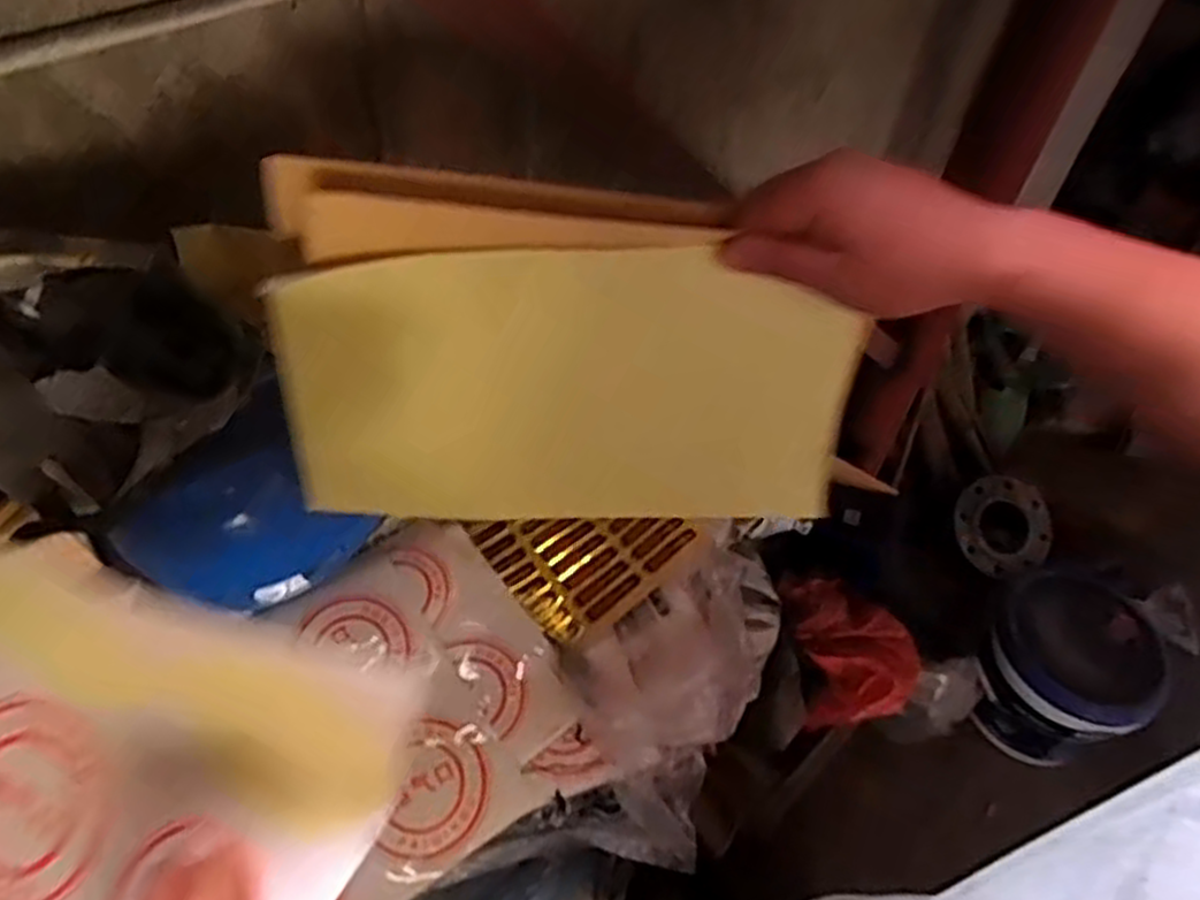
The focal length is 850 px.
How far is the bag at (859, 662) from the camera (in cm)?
142.0
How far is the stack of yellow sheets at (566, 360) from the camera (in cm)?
53.5
